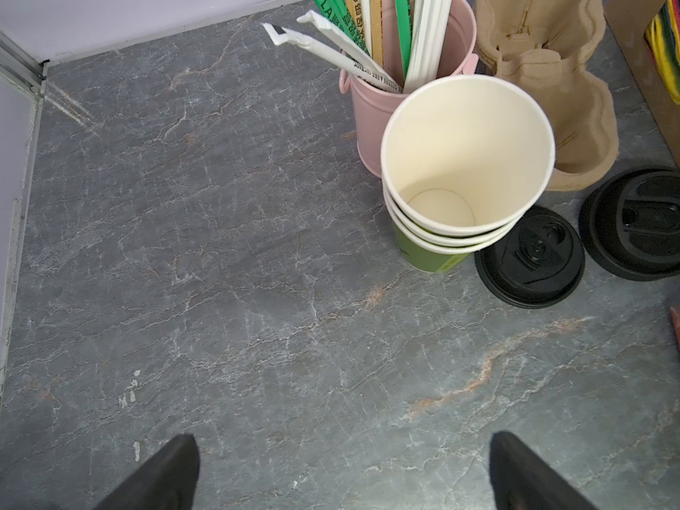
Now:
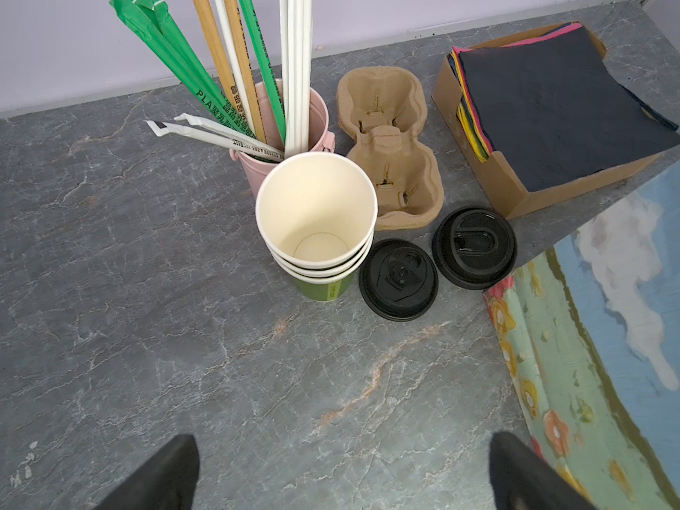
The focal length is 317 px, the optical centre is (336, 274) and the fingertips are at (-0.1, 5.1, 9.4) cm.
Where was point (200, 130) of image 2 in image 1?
[320, 43]
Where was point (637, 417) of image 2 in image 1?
out of view
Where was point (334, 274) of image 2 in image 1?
[471, 244]
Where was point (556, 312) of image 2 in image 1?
out of view
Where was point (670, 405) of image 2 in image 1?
out of view
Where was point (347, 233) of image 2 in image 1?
[482, 192]
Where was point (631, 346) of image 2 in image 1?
out of view
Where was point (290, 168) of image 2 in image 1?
[432, 95]
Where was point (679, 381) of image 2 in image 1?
out of view
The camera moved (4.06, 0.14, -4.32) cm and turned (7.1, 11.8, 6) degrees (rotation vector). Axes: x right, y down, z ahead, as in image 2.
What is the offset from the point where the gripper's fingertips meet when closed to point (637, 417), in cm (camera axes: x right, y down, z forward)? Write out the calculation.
Same point in image 1: out of view, so can't triangulate
Depth by eye ≈ 19.1 cm
Right of the camera ≈ 18.2 cm
Down from the camera ≈ 8.1 cm
Offset = (right, down, depth) - fingertips = (18.2, 8.1, 19.1) - (-0.1, 5.1, 9.4) = (18.3, 3.0, 9.7) cm
Would the fingertips close on that exact spot? no
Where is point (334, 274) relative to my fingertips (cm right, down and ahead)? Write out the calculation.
Same point in image 1: (471, 244)
Lens distortion: small
Corrected for the turn = (471, 244) rotated by (-7.1, -11.8, -6) degrees = (397, 274)
Disparity in x = 397 - 334 = 63 px
Pixels from centre = 397 - 336 = 61 px
Depth = (focal length × move right - pixels from centre × move ahead) / disparity = (317 × 4.06 - 61 × (-4.32)) / 63 = (1287.02 - (-263.52)) / 63 = 1550.54 / 63 = 24.6 cm
Right of the camera = (x - centre x) × depth / focal length = (334 - 336) × 24.6 / 317 = -0.2 cm
Down from the camera = (y - centre y) × depth / focal length = (274 - 274) × 24.6 / 317 = 0.0 cm
Offset = (right, down, depth) - fingertips = (-0.2, 0.0, 24.6) - (-0.1, 5.1, 9.4) = (-0.1, -5.1, 15.2) cm
Would the fingertips close on that exact spot? no
